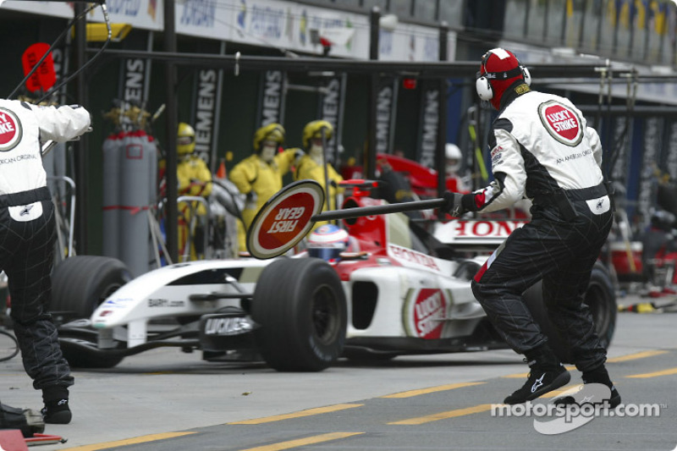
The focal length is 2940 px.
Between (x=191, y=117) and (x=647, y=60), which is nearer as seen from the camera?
(x=191, y=117)

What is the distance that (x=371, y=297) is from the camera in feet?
69.4

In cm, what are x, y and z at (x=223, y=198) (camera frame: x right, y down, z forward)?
(-137, -32, 3522)

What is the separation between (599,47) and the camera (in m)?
69.8

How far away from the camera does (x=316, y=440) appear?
12.9 m

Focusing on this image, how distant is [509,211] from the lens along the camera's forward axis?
35375 mm

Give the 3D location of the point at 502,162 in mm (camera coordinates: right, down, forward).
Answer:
(817, -317, 14656)

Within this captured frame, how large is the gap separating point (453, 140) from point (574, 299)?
4338 centimetres

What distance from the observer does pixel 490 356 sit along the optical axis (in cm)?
2384

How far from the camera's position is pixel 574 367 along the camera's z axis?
68.7 feet

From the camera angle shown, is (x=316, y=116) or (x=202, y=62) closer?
(x=202, y=62)

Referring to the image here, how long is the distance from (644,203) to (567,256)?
58.3m

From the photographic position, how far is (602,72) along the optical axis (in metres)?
27.1

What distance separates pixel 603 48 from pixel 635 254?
979 inches

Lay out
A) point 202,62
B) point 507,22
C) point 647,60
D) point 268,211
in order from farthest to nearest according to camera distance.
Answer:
1. point 647,60
2. point 507,22
3. point 202,62
4. point 268,211

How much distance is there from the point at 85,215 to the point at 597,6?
4031 cm

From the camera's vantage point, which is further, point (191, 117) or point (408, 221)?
point (191, 117)

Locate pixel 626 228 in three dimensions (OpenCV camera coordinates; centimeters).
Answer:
(458, 4, 4675)

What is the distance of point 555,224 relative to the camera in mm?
14867

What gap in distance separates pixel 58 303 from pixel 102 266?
23.3 inches

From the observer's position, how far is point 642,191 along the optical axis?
3002 inches

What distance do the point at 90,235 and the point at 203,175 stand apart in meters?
4.73

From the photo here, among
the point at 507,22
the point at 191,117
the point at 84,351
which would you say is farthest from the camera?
the point at 507,22
